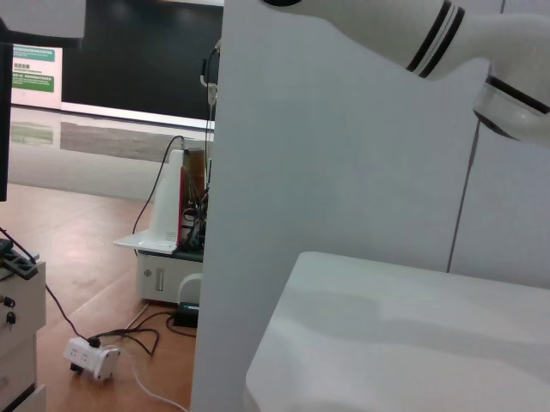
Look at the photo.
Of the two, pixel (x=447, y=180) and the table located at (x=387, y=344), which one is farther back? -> My answer is pixel (x=447, y=180).
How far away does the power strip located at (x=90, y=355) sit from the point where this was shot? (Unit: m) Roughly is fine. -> Roughly 1.55 m.
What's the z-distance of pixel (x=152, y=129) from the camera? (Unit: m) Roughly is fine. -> Roughly 5.12 m.
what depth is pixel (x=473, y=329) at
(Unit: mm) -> Roughly 564 mm from the viewpoint.
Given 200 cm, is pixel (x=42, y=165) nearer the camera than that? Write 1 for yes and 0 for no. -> 0
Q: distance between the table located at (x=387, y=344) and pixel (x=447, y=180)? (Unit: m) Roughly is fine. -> I get 0.32 m.
